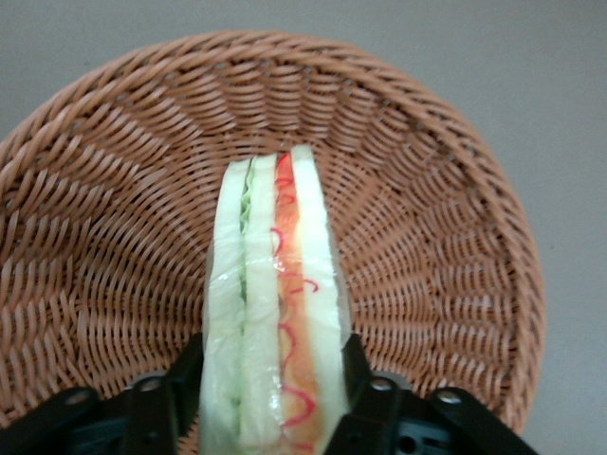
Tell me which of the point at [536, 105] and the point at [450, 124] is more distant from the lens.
The point at [536, 105].
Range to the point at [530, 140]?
0.25 m.
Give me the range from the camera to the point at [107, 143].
0.18 m.
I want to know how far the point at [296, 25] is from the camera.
0.23 m.
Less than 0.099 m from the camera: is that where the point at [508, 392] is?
No.
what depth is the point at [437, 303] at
0.23 m.
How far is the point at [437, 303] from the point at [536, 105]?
0.15 m.
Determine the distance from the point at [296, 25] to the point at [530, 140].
0.17 m.
